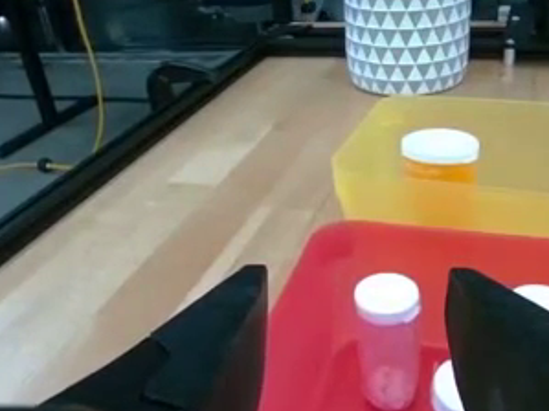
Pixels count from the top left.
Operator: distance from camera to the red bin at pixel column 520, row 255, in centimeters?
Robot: 26.1 cm.
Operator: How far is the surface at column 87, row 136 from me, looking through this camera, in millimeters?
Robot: 2761 mm.
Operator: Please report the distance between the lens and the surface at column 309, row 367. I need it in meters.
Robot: 0.277 m.
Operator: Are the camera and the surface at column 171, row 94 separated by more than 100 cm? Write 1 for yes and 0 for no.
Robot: 0
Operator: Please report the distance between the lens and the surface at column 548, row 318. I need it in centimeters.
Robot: 7.9 cm.
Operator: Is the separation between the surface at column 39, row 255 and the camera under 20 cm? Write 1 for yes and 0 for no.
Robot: 0
